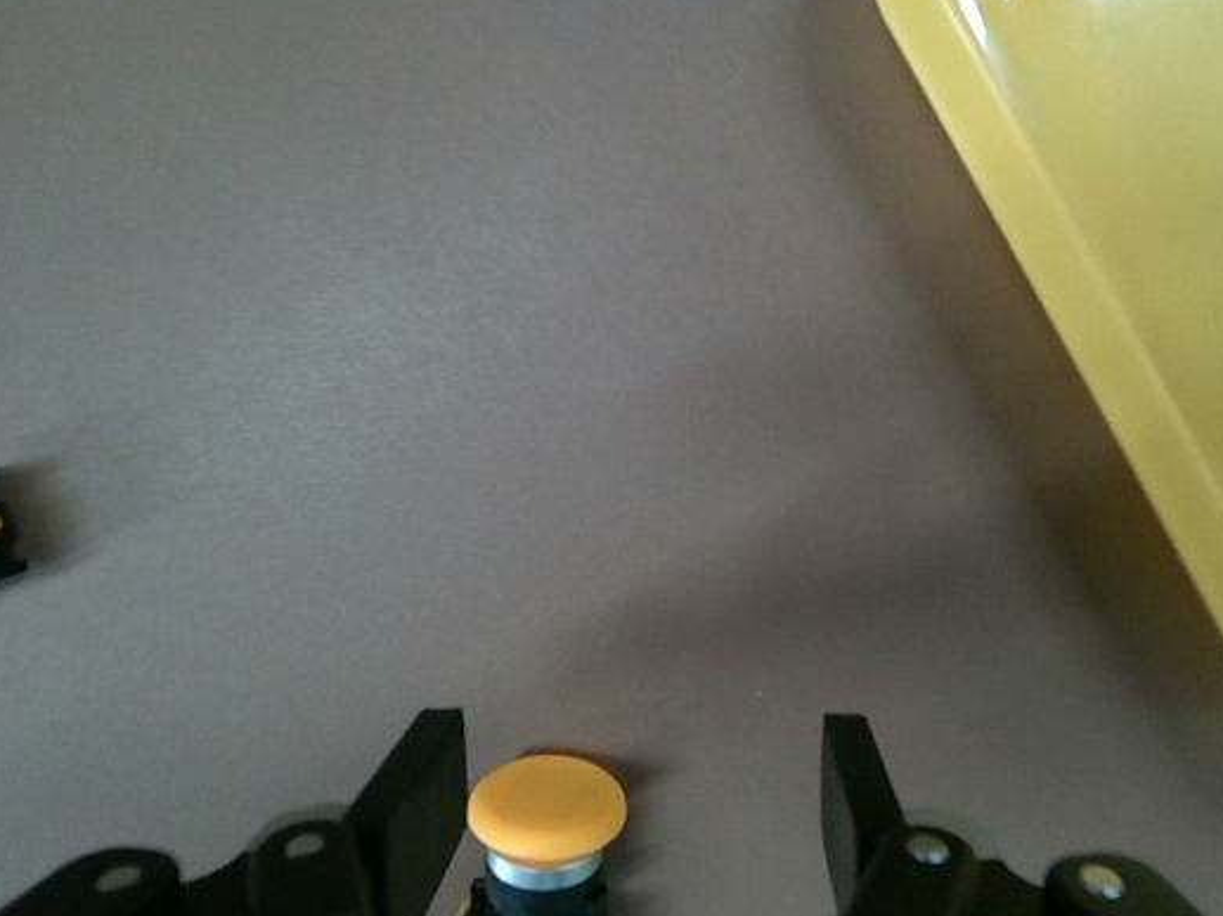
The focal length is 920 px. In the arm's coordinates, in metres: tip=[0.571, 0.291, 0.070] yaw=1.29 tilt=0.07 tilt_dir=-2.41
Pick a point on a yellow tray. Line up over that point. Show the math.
Yellow tray: at (1186, 62)
Where the gripper would land: (683, 632)
Offset right in the picture ≈ 0.124 m
Offset up in the picture ≈ 0.142 m
Picture right, in the arm's axes = (cos(yaw), sin(yaw)) = (cos(1.29), sin(1.29)) = (0.277, 0.961)
Picture up, in the arm's axes = (-sin(yaw), cos(yaw)) = (-0.961, 0.277)
Move = offset right × picture right + offset up × picture up = 0.124 × (0.277, 0.961) + 0.142 × (-0.961, 0.277) = (-0.102, 0.158) m
Target = tip + move = (0.571, 0.291) + (-0.102, 0.158) = (0.469, 0.449) m
Length of the move = √((-0.102)² + 0.158²) = 0.188 m
Lined up before moving (within 0.02 m)? 0.188 ≥ 0.02, so no
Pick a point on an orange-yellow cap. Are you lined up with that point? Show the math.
Orange-yellow cap: at (545, 813)
Where the gripper would land: (683, 632)
Offset right in the picture ≈ -0.032 m
Offset up in the picture ≈ -0.037 m
Picture right, in the arm's axes = (cos(yaw), sin(yaw)) = (cos(1.29), sin(1.29)) = (0.277, 0.961)
Picture up, in the arm's axes = (-sin(yaw), cos(yaw)) = (-0.961, 0.277)
Move = offset right × picture right + offset up × picture up = -0.032 × (0.277, 0.961) + (-0.037) × (-0.961, 0.277) = (0.027, -0.041) m
Target = tip + move = (0.571, 0.291) + (0.027, -0.041) = (0.598, 0.250) m
Length of the move = √(0.027² + (-0.041)²) = 0.049 m
Lined up (within 0.02 m)? 0.049 ≥ 0.02, so no
